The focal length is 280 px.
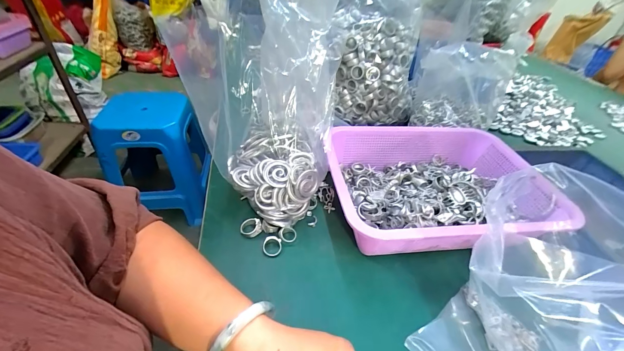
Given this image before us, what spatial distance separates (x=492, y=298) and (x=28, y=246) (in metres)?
0.399

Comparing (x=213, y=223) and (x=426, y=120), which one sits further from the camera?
(x=426, y=120)

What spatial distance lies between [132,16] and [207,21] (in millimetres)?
748

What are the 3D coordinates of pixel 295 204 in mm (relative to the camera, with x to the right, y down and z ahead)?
(-21, 37, 363)

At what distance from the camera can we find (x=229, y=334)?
0.712 ft

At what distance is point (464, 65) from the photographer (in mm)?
506

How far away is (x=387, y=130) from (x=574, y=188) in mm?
245

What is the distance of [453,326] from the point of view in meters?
0.299

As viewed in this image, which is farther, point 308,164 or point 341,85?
point 341,85

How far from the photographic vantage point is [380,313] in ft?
1.020

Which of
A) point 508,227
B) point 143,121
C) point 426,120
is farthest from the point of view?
point 143,121

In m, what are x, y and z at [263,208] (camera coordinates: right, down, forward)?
(-0.064, 0.043, 0.372)

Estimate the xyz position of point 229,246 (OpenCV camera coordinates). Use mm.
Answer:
(-106, 91, 362)

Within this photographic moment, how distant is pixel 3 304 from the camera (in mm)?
138

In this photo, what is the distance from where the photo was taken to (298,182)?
13.83 inches

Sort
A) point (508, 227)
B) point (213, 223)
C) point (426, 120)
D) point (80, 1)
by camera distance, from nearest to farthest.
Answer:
1. point (508, 227)
2. point (213, 223)
3. point (426, 120)
4. point (80, 1)

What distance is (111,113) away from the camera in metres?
1.433

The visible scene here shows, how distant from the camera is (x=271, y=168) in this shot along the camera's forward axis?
37.4 centimetres

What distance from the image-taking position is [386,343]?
0.285 metres

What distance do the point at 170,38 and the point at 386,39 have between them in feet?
7.375

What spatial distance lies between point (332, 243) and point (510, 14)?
134.4cm

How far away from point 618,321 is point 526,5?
1432 millimetres

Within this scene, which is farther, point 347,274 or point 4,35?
point 4,35
